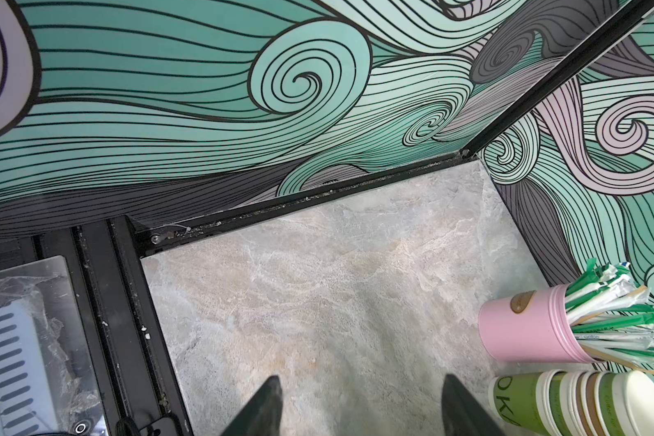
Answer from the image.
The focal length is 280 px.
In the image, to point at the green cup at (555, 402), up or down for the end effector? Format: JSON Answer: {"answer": "down"}
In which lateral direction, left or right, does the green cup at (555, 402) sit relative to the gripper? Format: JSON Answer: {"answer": "right"}
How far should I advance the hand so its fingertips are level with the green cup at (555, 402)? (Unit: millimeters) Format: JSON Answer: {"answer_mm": 166}
